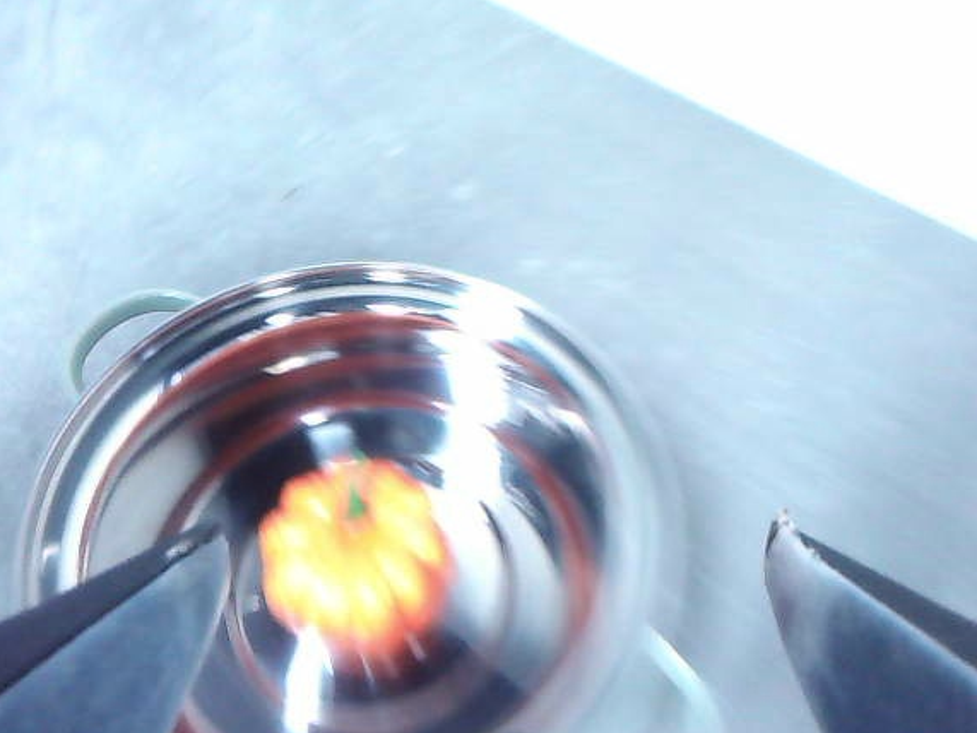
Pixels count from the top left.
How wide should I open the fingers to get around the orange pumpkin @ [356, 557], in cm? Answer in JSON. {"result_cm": 8.0}
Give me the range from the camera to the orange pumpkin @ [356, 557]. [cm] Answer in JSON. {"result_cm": 30.6}
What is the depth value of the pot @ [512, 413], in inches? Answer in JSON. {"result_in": 14.0}
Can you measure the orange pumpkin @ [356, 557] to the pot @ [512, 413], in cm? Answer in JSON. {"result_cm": 9.7}
